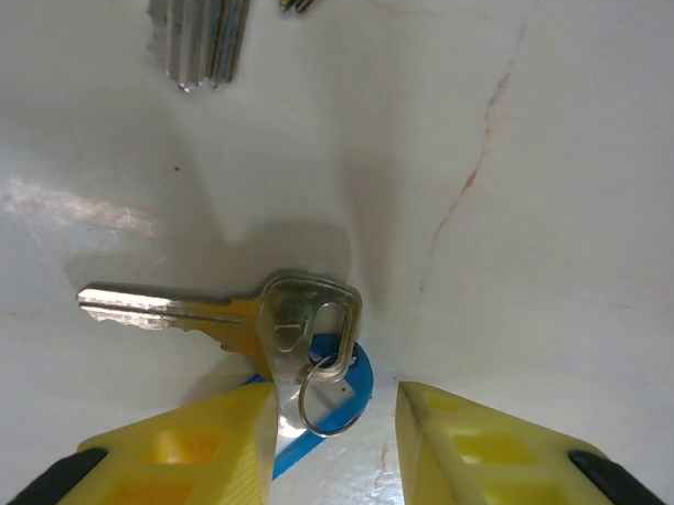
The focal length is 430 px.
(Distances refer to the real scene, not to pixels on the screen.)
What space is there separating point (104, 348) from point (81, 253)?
0.022 m

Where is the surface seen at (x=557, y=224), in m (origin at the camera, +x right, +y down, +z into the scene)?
(0.043, -0.006, 0.085)

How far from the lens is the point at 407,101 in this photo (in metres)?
0.071

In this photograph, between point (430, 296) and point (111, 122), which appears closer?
point (111, 122)

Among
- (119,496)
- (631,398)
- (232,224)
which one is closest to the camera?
(119,496)

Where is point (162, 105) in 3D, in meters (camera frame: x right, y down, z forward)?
(-0.027, -0.023, 0.067)

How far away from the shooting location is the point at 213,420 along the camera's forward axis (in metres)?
0.073

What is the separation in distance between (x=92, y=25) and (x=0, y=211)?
35 mm

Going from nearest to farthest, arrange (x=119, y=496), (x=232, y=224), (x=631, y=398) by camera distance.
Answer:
(x=119, y=496), (x=232, y=224), (x=631, y=398)

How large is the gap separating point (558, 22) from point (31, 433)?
0.430 feet

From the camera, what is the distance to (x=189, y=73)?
0.215ft

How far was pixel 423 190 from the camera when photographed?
0.259 feet

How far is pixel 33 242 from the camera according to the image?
0.075 meters

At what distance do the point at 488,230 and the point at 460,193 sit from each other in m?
0.010

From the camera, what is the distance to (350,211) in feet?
0.260

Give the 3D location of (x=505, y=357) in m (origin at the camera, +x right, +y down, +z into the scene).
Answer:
(0.039, 0.024, 0.100)

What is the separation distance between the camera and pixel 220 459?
0.202ft

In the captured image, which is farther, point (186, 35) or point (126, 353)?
point (126, 353)

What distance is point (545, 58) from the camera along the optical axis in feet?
0.232

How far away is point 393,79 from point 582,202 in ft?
0.147

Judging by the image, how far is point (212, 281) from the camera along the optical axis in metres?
0.082

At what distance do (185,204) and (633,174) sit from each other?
8.3 centimetres

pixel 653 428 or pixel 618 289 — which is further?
pixel 653 428
